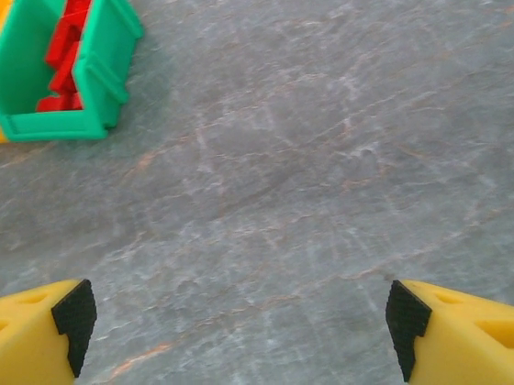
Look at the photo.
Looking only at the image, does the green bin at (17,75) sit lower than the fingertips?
no

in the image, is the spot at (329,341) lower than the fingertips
yes

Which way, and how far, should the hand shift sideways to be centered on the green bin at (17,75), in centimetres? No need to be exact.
24 centimetres to the left

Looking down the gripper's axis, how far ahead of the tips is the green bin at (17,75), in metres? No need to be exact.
0.32 metres

